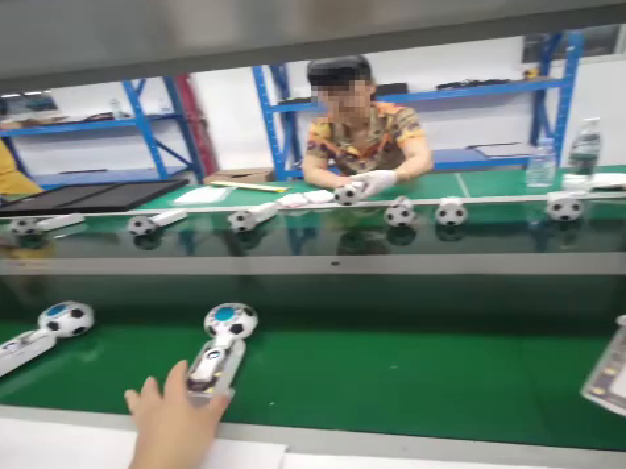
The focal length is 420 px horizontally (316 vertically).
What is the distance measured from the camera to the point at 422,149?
48.28 inches

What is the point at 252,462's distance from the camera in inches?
13.70

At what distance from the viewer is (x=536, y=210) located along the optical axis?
1.180m

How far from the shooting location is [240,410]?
430 millimetres

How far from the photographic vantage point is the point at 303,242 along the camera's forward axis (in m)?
3.981

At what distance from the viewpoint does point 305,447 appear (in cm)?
36.0
